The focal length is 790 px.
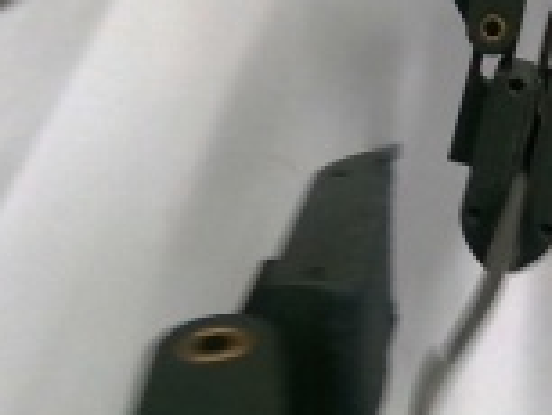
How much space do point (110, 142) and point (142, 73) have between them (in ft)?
0.089

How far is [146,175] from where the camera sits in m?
0.236

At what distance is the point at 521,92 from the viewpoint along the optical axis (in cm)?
14.1

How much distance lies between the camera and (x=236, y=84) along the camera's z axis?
25.2cm

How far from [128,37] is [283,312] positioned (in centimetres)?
20.4

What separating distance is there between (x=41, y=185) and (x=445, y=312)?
118mm

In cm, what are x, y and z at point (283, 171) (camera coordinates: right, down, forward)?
(0.3, -1.1, 23.3)

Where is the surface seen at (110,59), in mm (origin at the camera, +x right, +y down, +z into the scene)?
(-50, -47, 262)

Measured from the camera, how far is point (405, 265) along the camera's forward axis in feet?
0.696

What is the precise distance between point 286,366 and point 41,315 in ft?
0.491

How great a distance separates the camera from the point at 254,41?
0.262 m

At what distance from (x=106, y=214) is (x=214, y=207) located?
0.029m

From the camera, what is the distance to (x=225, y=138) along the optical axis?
24.1 cm

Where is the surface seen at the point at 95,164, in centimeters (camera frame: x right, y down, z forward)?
(-4.9, -1.3, 24.0)

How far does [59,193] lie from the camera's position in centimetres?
23.6

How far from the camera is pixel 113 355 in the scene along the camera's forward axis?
0.207m

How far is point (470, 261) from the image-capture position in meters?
0.211
